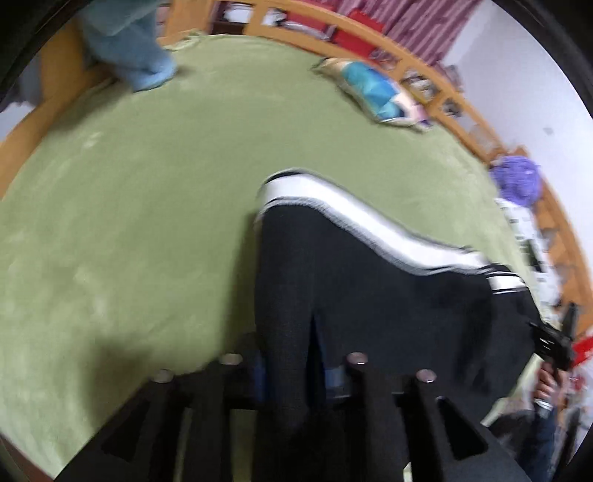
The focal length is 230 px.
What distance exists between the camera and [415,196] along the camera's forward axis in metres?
0.360

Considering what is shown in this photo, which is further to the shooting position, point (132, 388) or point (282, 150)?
point (282, 150)

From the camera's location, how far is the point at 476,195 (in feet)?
2.002

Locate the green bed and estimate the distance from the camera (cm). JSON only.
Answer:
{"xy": [130, 223], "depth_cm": 16.4}

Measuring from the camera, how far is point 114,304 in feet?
0.427

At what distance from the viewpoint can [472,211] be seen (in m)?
0.497

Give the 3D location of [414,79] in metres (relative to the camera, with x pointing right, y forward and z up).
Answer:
(1.011, 1.249, 1.483)

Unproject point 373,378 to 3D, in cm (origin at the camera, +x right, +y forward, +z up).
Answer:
(2.7, 6.7, -4.1)

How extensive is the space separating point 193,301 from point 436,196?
0.486 meters

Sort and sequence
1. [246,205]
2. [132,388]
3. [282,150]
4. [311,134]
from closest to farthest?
[132,388]
[246,205]
[282,150]
[311,134]

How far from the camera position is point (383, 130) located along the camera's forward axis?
47.7 centimetres

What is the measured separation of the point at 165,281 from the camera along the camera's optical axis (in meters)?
0.155

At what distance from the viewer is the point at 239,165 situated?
0.789ft

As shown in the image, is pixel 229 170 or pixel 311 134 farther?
pixel 311 134

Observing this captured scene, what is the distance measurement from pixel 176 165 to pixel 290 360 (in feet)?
0.738

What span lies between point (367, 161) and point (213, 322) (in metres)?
0.343

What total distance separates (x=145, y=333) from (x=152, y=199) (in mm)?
123

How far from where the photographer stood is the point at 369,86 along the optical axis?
0.460 m

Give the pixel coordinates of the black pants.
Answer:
(371, 297)
